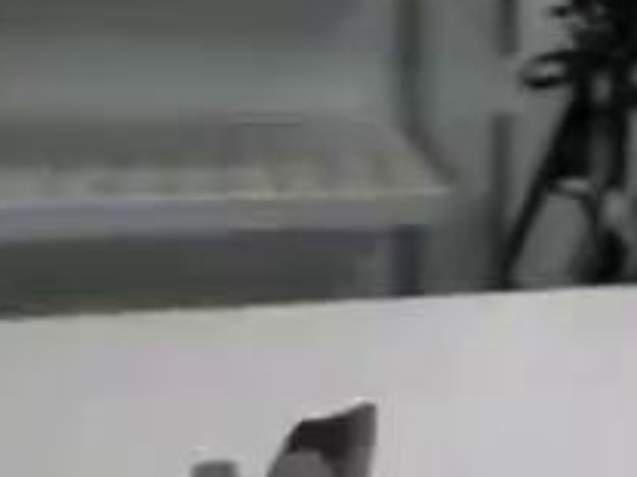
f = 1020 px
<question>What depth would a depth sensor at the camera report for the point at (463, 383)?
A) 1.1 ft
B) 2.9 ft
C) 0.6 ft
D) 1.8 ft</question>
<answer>D</answer>
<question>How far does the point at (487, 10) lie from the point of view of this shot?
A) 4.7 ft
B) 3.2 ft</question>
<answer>B</answer>
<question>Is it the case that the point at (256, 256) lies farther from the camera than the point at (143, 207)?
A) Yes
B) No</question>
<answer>A</answer>
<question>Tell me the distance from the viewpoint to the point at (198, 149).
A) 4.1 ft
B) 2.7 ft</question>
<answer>A</answer>
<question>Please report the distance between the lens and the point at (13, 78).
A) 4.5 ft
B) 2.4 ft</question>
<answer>A</answer>
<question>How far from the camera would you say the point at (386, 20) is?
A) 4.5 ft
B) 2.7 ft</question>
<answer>A</answer>
